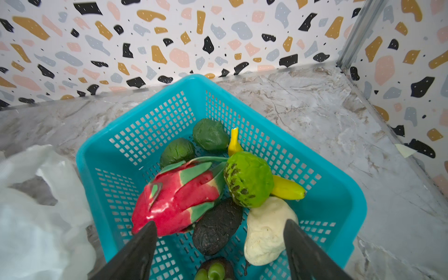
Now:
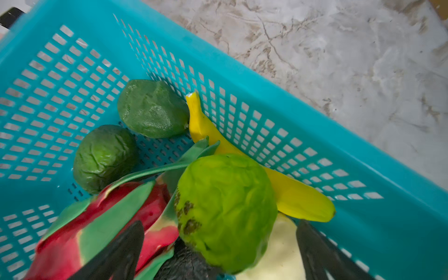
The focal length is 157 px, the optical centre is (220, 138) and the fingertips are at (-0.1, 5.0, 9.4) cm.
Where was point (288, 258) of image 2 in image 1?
[278, 210]
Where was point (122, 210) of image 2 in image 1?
[197, 169]
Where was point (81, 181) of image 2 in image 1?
[167, 161]
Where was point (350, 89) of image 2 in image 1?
[324, 145]
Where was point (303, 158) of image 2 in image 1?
[294, 166]
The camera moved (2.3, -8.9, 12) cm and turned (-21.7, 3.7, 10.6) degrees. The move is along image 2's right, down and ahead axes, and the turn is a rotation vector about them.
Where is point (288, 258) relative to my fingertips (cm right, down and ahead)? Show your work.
Same point in image 1: (278, 210)
Lens distortion: small
Corrected for the turn = (278, 210) rotated by (21.7, -3.7, -10.6) degrees = (268, 136)
Shift in y = 136 - 258 = -122 px
Pixels from centre = 136 - 138 = -2 px
Depth = (focal length * move down - pixels from centre * move ahead) / shift = (157 * (-8.9) - (-2) * 12) / (-122) = (-1397.3 - (-24)) / (-122) = -1373.3 / (-122) = 11.3 cm
Right of the camera: about 5.0 cm
Down from the camera: about 8.1 cm
From the fingertips = (right, down, depth) - fingertips = (5.0, 8.1, 11.3) - (-0.1, 5.0, 9.4) = (5.1, 3.1, 1.9) cm
Would closing now pinch that exact spot? no
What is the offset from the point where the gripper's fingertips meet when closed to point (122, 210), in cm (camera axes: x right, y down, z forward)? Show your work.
Same point in image 1: (197, 169)
Lens distortion: small
Corrected for the turn = (197, 169) rotated by (21.7, -3.7, -10.6) degrees = (187, 114)
Shift in y = 114 - 210 = -96 px
Pixels from centre = 114 - 138 = -24 px
Depth = (focal length * move down - pixels from centre * move ahead) / shift = (157 * (-8.9) - (-24) * 12) / (-96) = (-1397.3 - (-288)) / (-96) = -1109.3 / (-96) = 11.6 cm
Right of the camera: about -7.3 cm
Down from the camera: about 5.0 cm
From the fingertips = (right, down, depth) - fingertips = (-7.3, 5.0, 11.6) - (-0.1, 5.0, 9.4) = (-7.2, 0.0, 2.2) cm
Would closing now pinch that exact spot? no
